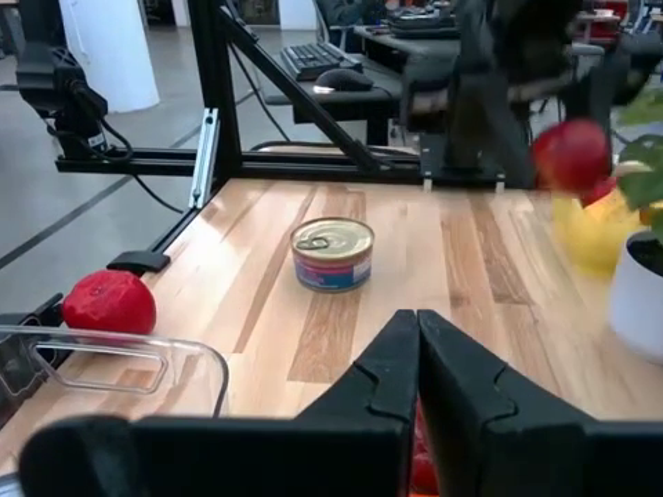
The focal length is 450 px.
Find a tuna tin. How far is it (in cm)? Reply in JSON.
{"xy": [332, 240], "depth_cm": 45.7}
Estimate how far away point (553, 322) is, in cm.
41.3
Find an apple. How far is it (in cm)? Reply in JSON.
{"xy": [571, 147], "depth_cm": 27.1}
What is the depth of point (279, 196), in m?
0.64
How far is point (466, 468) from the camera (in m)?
0.07
